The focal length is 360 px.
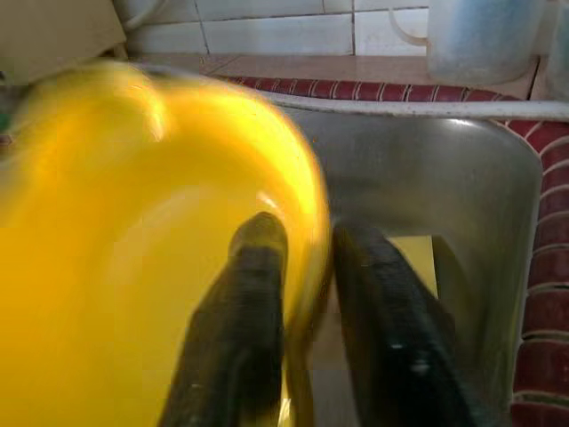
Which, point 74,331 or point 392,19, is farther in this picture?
point 392,19

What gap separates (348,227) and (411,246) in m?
0.228

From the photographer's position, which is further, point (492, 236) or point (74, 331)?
point (492, 236)

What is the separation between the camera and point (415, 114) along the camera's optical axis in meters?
0.235

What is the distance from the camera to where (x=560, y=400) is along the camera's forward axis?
9.2cm

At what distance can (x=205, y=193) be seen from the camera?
14.7 centimetres

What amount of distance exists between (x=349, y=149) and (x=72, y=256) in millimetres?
213

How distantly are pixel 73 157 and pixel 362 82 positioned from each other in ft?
0.716

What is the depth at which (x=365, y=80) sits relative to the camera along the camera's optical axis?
28.4 cm

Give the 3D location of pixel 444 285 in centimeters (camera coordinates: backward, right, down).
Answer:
(-27.6, 12.5, 5.9)

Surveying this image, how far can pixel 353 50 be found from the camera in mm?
336

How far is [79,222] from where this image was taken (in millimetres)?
148

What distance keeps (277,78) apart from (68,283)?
0.248 m

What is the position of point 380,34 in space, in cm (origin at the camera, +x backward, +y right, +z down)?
(-31.4, 8.6, -15.4)

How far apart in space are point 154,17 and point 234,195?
403mm

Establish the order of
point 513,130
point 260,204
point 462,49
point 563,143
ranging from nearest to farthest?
point 260,204 → point 563,143 → point 513,130 → point 462,49

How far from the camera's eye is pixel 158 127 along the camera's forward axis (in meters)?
0.137

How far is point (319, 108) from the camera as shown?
277 millimetres

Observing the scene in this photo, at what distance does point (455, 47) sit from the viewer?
23.4cm

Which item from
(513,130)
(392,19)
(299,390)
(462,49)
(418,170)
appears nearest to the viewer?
(299,390)

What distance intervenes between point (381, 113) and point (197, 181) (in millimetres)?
157

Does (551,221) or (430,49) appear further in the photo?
(430,49)

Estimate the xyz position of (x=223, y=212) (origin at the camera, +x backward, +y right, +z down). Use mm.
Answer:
(-143, -24, 1)
